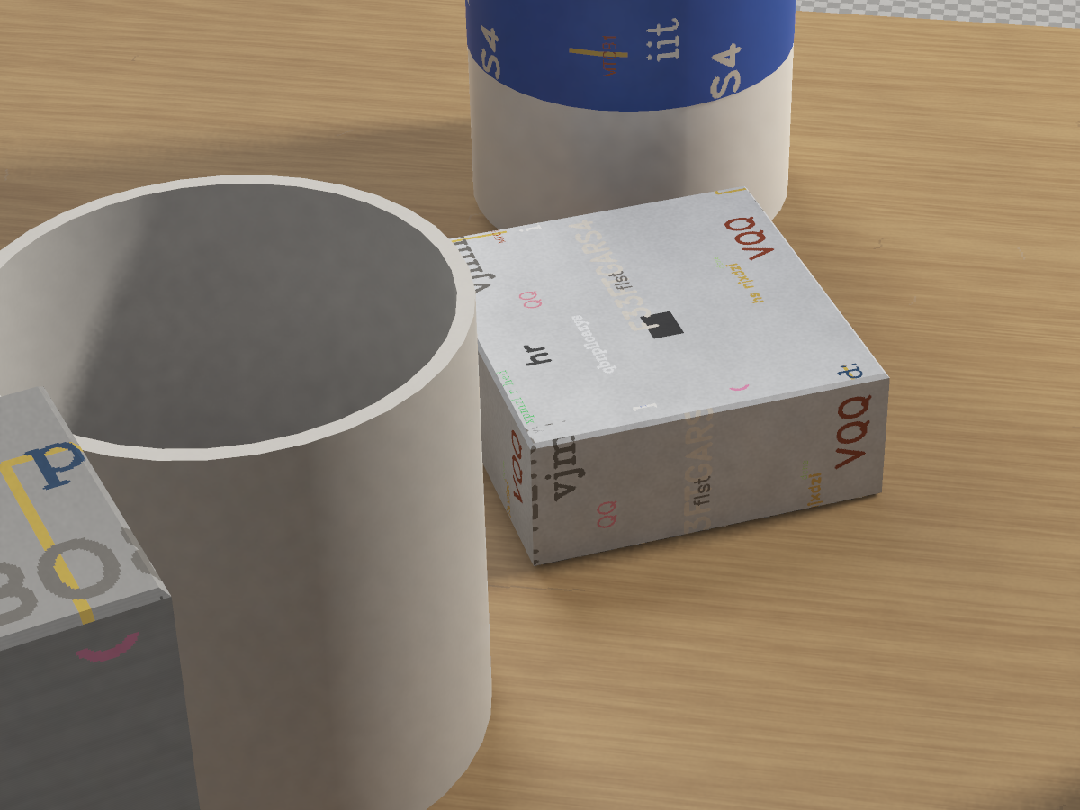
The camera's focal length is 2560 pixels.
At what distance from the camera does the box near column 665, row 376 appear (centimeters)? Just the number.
49.7

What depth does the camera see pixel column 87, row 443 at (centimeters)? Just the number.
38.6

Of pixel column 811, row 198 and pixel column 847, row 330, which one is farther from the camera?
pixel column 811, row 198

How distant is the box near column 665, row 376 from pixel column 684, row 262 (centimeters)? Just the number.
4.2

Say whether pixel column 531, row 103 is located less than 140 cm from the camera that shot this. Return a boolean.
True

